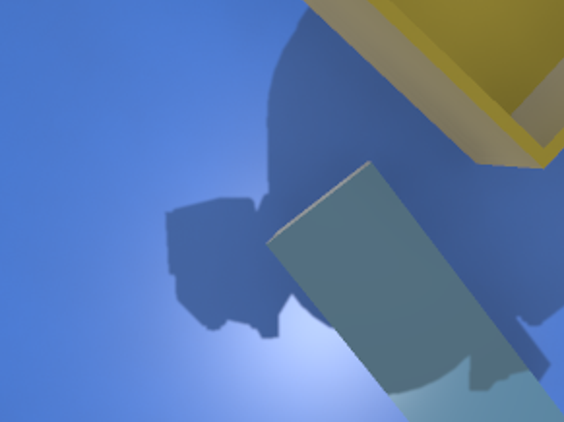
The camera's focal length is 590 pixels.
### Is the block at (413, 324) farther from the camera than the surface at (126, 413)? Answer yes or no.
no

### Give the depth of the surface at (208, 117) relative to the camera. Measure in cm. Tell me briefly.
Depth: 20.2 cm.

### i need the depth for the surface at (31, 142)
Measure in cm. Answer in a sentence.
It's roughly 21.0 cm from the lens.

